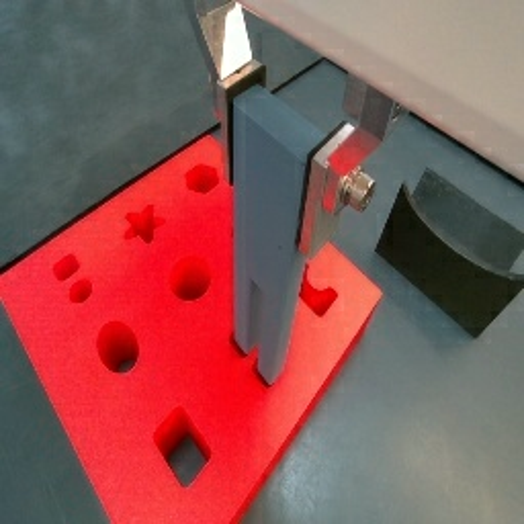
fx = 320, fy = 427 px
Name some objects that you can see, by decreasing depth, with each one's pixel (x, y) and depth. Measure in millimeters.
black curved block: [455, 250], 294 mm
red board with holes: [123, 318], 246 mm

